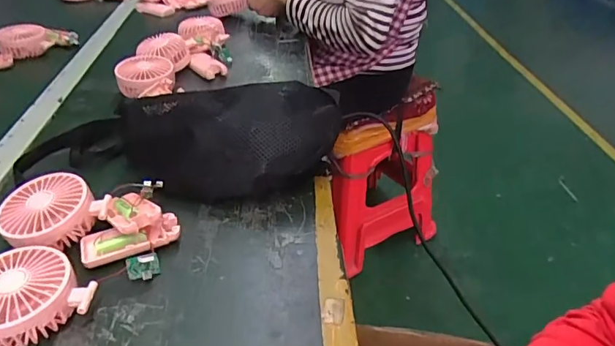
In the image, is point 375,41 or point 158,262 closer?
point 158,262

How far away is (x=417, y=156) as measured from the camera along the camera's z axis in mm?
1261

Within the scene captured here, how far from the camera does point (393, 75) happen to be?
1.02 metres

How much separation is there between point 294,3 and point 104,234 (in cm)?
62.8

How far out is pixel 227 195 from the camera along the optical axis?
0.51 meters

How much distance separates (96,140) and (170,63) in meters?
0.19

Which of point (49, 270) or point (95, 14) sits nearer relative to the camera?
point (49, 270)

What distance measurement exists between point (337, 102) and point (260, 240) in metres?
0.19

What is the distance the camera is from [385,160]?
118.6cm

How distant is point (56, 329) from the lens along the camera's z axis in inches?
15.62

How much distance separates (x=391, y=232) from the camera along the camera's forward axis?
1.31 metres

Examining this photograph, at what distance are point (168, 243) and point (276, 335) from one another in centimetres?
15.4

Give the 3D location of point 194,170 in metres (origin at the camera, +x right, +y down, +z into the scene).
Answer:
(-0.128, -0.002, 0.525)

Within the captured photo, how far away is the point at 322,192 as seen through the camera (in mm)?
548

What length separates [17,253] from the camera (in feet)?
1.36

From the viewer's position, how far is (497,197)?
1587 mm

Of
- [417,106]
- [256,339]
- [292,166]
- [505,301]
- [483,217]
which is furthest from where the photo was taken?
[483,217]

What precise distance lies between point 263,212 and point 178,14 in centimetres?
67.4

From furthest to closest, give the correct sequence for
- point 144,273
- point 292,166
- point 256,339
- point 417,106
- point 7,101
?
1. point 417,106
2. point 7,101
3. point 292,166
4. point 144,273
5. point 256,339

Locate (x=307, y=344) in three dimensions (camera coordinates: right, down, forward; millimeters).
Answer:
(0, 142, 384)

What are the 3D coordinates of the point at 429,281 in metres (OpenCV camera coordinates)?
(0.342, 0.303, 1.297)

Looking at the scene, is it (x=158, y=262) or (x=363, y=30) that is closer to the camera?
(x=158, y=262)

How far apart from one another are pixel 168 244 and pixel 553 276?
4.123 ft
